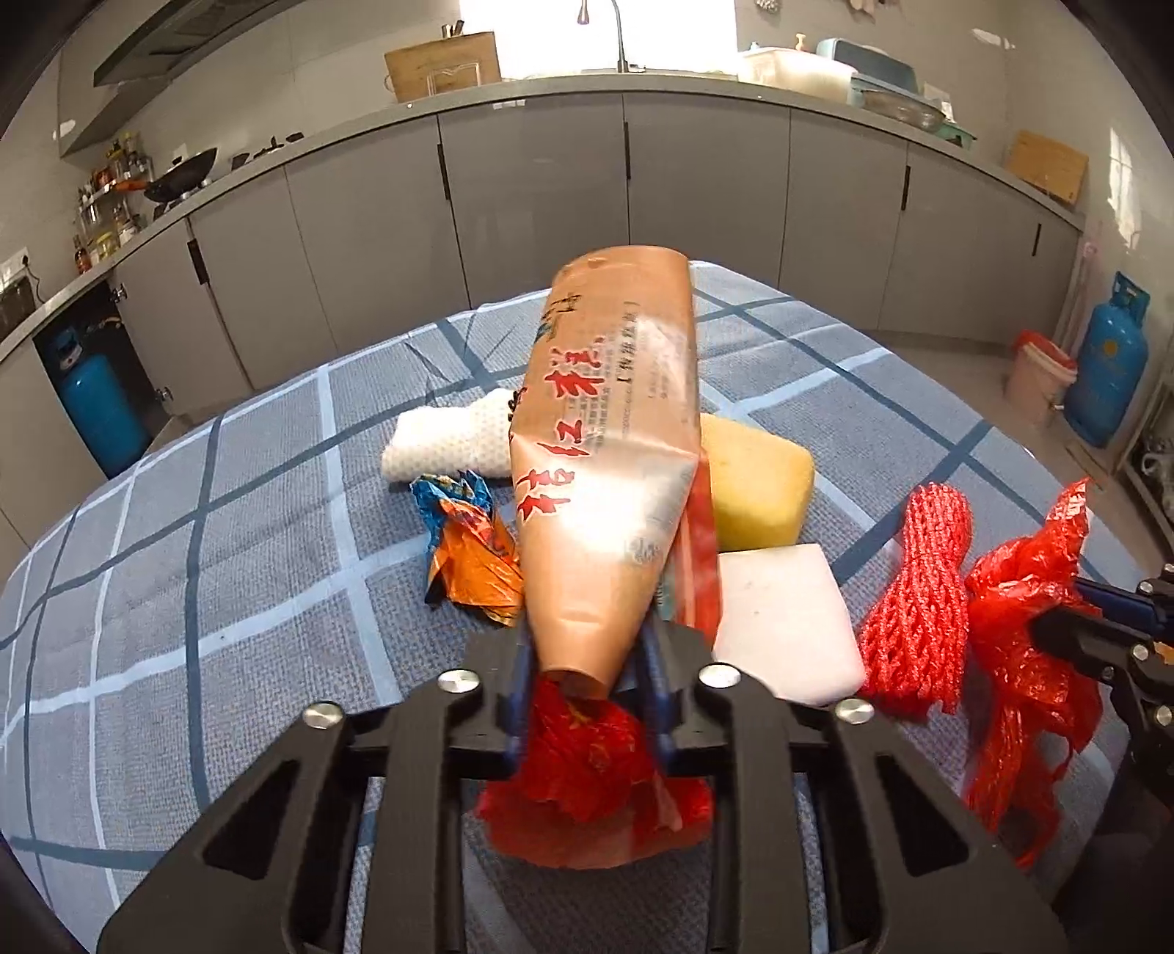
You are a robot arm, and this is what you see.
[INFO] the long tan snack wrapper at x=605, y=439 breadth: 4.5 cm
